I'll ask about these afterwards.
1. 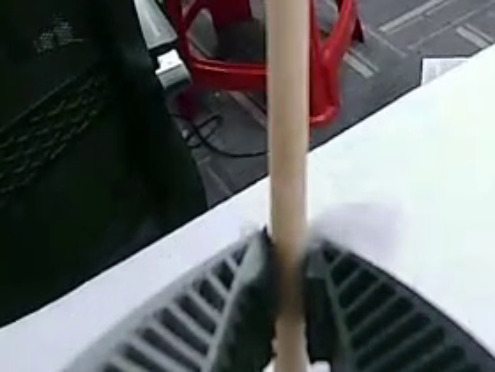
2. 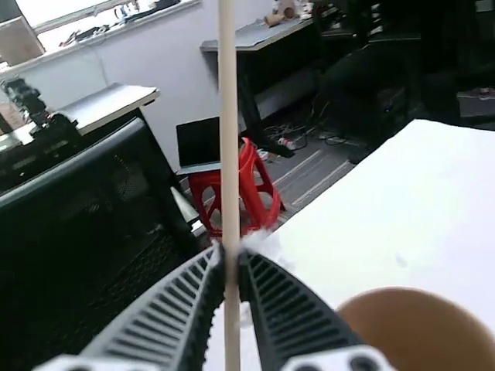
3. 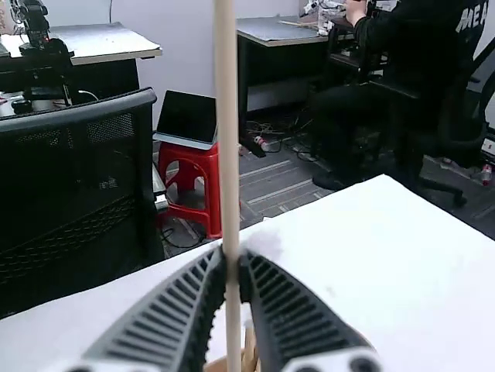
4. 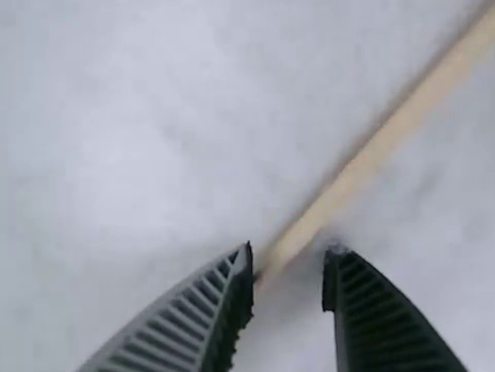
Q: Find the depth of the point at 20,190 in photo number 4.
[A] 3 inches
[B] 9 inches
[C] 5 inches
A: C
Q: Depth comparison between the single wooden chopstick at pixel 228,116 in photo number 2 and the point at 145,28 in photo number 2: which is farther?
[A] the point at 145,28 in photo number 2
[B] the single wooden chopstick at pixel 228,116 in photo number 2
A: A
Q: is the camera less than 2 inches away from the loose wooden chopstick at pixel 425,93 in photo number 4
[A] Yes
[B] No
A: B
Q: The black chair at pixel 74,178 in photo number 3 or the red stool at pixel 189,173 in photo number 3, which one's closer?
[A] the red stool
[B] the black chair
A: B
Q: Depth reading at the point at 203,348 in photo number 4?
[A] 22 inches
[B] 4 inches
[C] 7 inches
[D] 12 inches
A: B
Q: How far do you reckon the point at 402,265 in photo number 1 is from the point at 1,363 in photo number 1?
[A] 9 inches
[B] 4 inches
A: A
